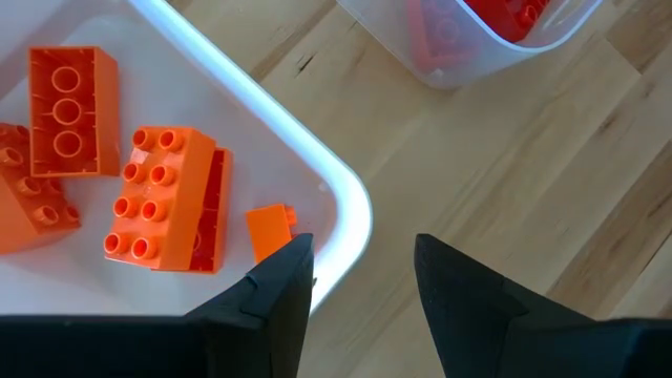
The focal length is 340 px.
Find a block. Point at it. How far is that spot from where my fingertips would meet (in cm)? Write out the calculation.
Where the fingertips would meet: pixel (369, 251), depth ≈ 11.0 cm
Block: pixel (74, 75), depth ≈ 17.0 cm
Forward = object depth − fingertip depth = 17.0 − 11.0 = 6.0 cm
Right of the fingertips ≈ -14.4 cm
Down from the fingertips ≈ -7.8 cm
Straight-line distance = √(forward² + right² + down²) = √(6.0² + (-14.4)² + (-7.8)²) = 17.4 cm
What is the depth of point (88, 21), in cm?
18.5
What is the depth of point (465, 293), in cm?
7.5
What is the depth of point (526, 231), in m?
0.215
